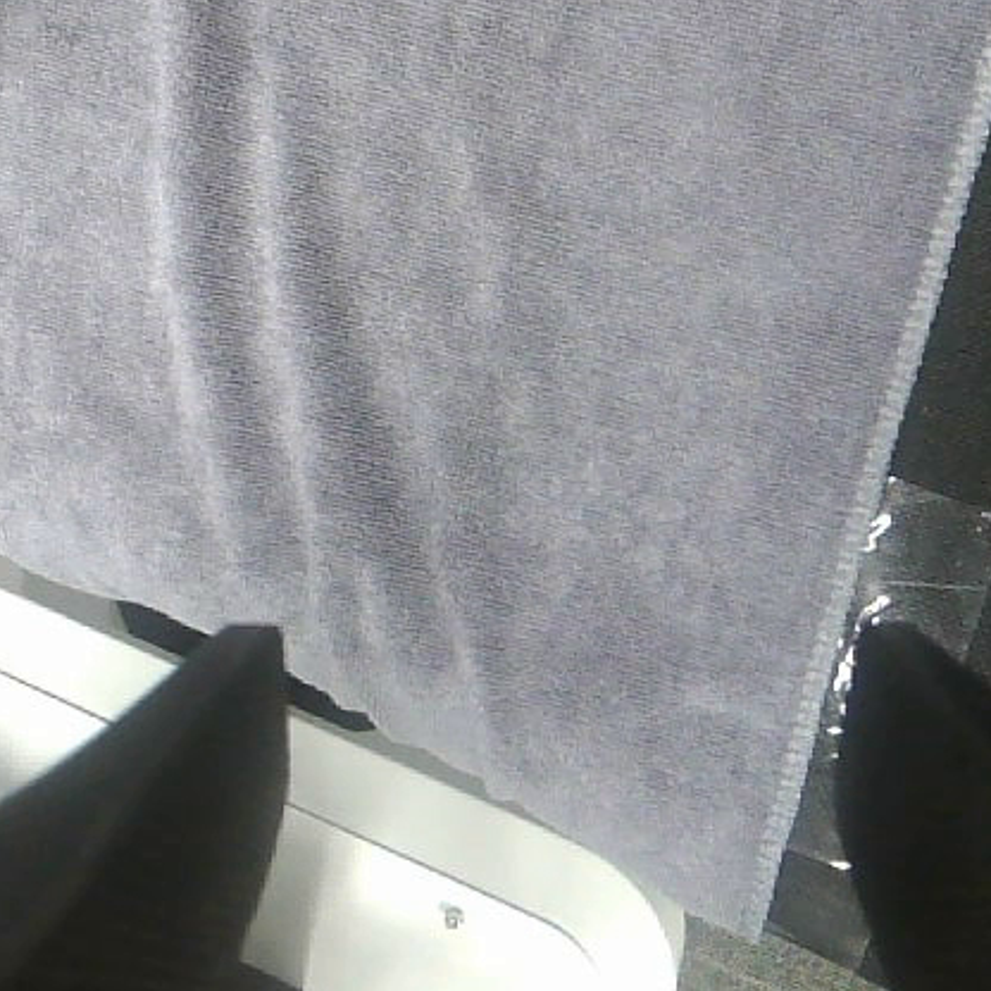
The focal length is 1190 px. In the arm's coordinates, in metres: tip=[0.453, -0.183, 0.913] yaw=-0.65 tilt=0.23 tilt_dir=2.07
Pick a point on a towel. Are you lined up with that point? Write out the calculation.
Towel: at (396, 232)
Where the gripper would land: (697, 354)
Offset right in the picture ≈ -0.074 m
Offset up in the picture ≈ 0.024 m
Picture right, in the arm's axes = (cos(yaw), sin(yaw)) = (cos(-0.65), sin(-0.65)) = (0.796, -0.605)
Picture up, in the arm's axes = (-sin(yaw), cos(yaw)) = (0.605, 0.796)
Move = offset right × picture right + offset up × picture up = -0.074 × (0.796, -0.605) + 0.024 × (0.605, 0.796) = (-0.044, 0.064) m
Target = tip + move = (0.453, -0.183) + (-0.044, 0.064) = (0.409, -0.119) m
Length of the move = √((-0.044)² + 0.064²) = 0.078 m
Lined up (within 0.02 m)? 0.078 ≥ 0.02, so no
